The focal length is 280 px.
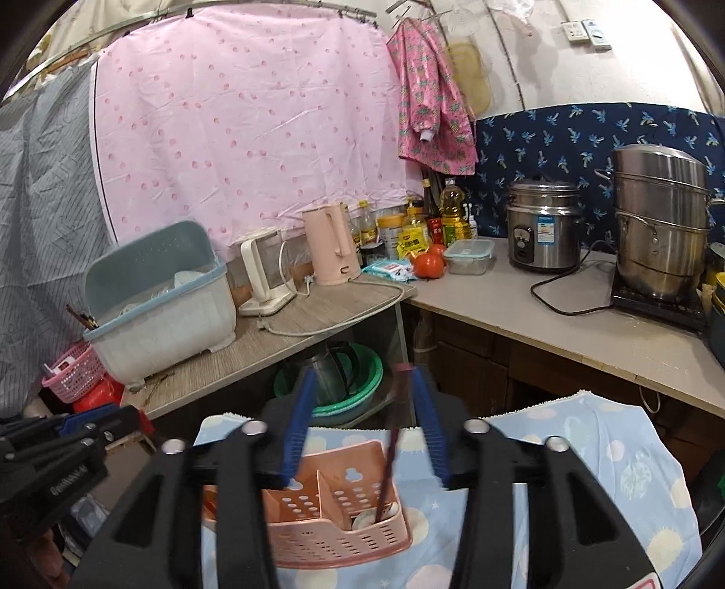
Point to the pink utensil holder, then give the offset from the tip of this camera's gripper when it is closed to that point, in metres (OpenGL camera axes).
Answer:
[335, 525], offset (-0.022, -0.124, -0.028)

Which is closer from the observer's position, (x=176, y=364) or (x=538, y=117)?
(x=176, y=364)

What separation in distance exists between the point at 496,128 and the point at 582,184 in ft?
1.268

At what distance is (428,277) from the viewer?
2.696ft

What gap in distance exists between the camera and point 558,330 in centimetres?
45.4

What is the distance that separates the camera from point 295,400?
0.094 metres

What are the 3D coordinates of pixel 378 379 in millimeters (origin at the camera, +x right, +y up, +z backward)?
(39, -208, -766)

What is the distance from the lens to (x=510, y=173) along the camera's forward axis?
0.892 metres

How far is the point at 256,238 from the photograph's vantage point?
70.0 centimetres

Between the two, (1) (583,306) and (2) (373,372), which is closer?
(1) (583,306)

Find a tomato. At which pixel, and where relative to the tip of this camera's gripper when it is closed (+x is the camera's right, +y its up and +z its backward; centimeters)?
(428,264), offset (18.8, 15.5, -68.0)

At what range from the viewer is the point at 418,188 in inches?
42.77

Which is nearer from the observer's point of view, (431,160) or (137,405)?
(137,405)

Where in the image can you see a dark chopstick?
(390, 458)

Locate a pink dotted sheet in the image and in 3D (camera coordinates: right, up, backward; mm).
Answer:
(244, 135), at (-372, 525, -701)

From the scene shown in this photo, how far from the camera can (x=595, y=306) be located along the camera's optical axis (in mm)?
483

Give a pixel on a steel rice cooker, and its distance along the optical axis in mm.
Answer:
(543,226), 619 mm

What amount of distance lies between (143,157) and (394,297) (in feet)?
2.758

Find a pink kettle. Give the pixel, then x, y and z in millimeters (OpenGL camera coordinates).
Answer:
[328,244], at (-107, 176, -811)

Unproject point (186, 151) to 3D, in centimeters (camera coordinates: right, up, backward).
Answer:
(-51.6, 44.5, -60.5)

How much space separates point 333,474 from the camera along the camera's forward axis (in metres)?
0.217

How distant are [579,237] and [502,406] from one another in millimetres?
557

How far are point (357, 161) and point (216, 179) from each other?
1.737 feet
